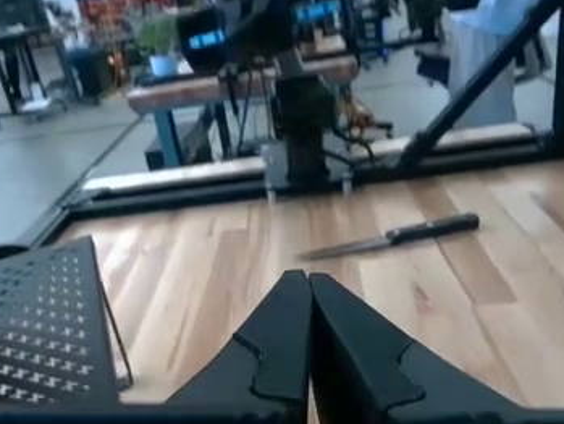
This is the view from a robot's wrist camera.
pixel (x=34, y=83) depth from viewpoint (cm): 547.1
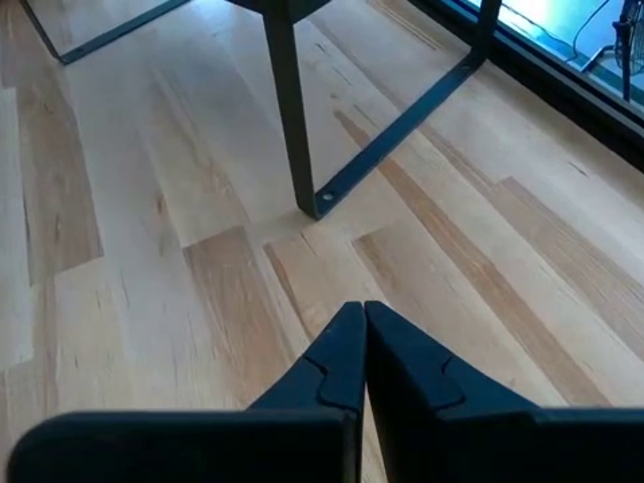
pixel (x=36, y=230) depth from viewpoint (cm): 28.3
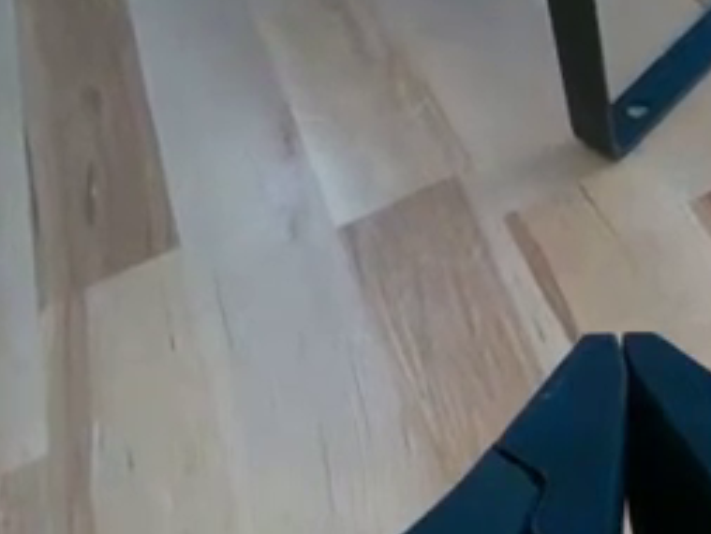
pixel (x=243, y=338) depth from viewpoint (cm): 26.1
